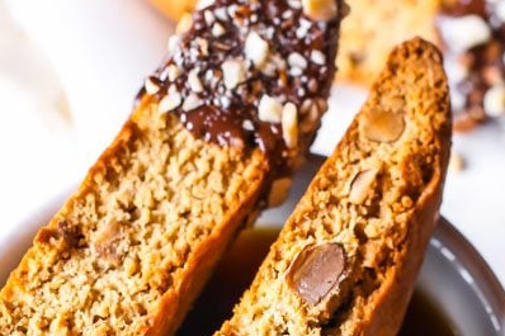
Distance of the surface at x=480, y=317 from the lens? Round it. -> 36 centimeters
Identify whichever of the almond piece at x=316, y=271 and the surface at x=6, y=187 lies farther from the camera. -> the surface at x=6, y=187
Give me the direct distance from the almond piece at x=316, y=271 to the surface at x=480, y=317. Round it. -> 5 centimeters
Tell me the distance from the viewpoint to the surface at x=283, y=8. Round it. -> 34 centimeters
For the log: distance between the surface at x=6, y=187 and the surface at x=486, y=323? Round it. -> 15 centimeters
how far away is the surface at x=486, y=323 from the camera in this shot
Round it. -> 36 centimeters
